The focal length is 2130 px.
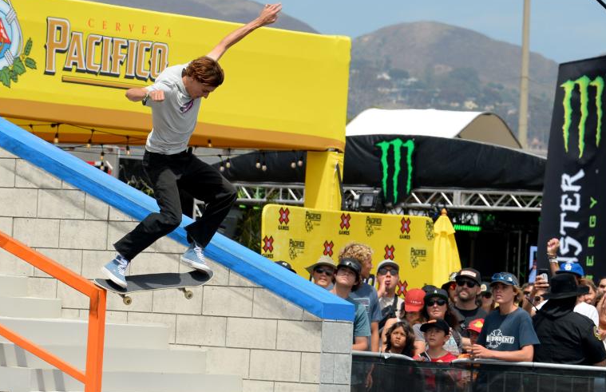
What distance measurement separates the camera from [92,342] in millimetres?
13410

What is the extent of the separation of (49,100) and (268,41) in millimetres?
4004

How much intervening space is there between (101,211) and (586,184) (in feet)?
45.8

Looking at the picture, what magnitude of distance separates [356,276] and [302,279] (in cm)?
188

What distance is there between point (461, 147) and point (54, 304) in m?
26.6

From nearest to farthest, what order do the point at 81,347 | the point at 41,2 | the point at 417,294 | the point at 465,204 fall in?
the point at 81,347
the point at 417,294
the point at 41,2
the point at 465,204

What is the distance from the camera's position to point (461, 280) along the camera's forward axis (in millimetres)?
19606

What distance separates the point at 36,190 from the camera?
17.3m

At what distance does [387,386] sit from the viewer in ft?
54.4

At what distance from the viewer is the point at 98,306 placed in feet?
44.1

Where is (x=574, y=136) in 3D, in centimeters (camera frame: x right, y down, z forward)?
(385, -85, 3025)

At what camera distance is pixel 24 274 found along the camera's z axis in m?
17.2

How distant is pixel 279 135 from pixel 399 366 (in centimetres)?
1747

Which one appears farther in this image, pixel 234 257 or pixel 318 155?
pixel 318 155

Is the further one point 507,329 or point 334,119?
point 334,119

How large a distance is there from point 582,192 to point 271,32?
5.72 meters

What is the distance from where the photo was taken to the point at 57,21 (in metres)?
30.7

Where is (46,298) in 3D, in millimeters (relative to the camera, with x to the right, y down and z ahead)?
(-2047, 816, 17047)

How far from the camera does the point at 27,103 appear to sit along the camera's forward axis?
99.7ft

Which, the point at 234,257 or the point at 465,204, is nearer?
the point at 234,257

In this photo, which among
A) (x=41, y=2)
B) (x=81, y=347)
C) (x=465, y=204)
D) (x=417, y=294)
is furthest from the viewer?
(x=465, y=204)

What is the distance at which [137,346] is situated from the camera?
16188 mm

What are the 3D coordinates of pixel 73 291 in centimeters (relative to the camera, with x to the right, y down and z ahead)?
(-182, 75, 1692)
